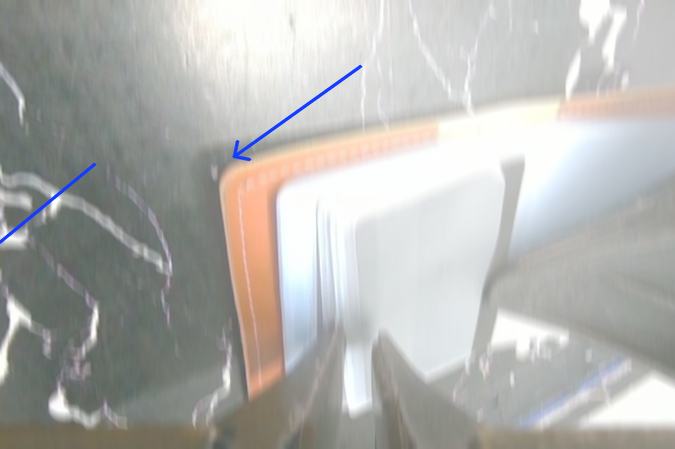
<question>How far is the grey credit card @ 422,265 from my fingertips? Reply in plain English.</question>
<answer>About 2.9 cm.</answer>
